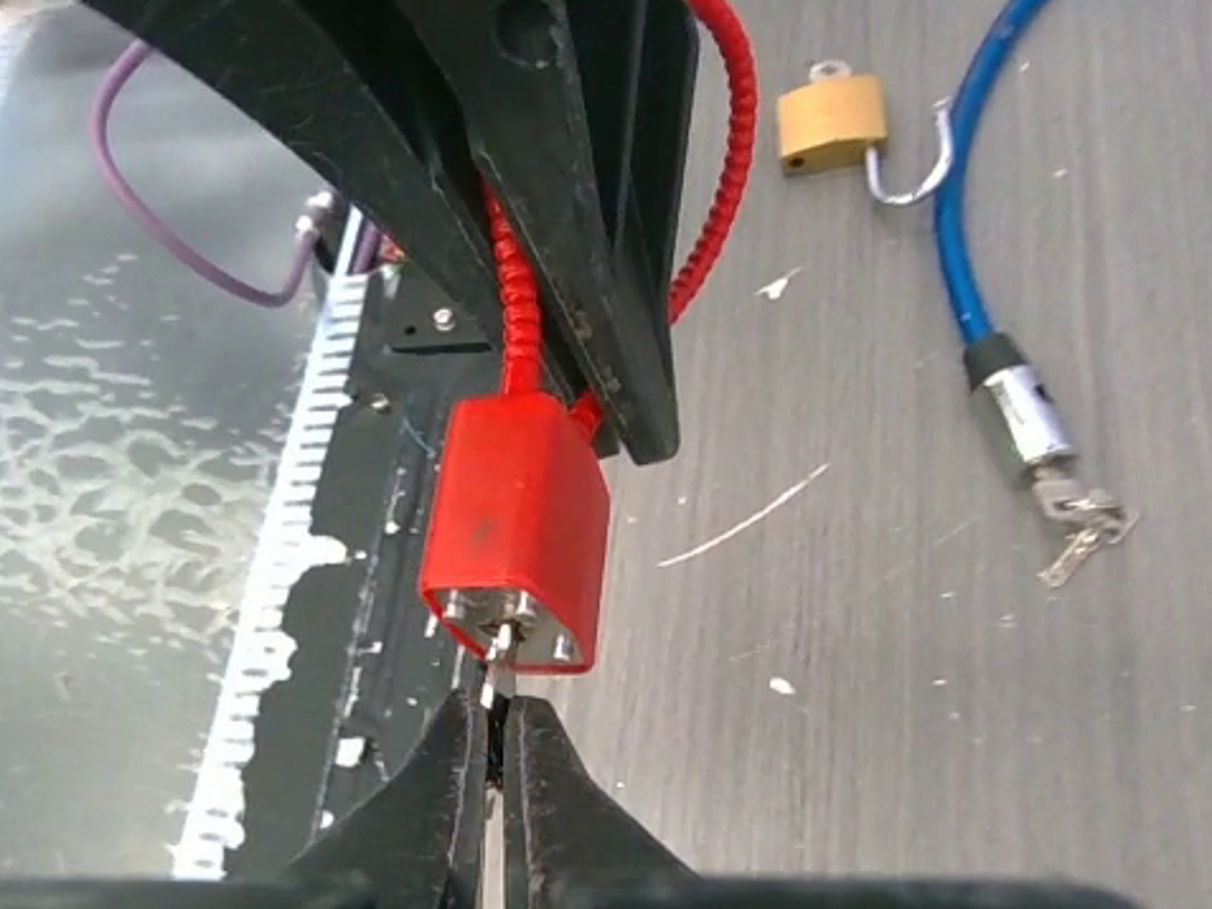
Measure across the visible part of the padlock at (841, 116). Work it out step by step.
Physical size ≈ 4.8 cm
Edges: (778, 116), (885, 116)
Size in the image = 885 - 778 = 107 px
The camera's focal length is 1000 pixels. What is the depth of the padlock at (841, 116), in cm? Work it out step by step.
Depth = focal length * physical size / size in the image = 1000 * 4.8 / 107 = 44.9 cm
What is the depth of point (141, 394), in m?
0.563
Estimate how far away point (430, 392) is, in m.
0.494
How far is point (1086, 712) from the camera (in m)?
0.346
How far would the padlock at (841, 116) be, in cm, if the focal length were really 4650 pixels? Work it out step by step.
Depth = focal length * physical size / size in the image = 4650 * 4.8 / 107 = 208.6 cm
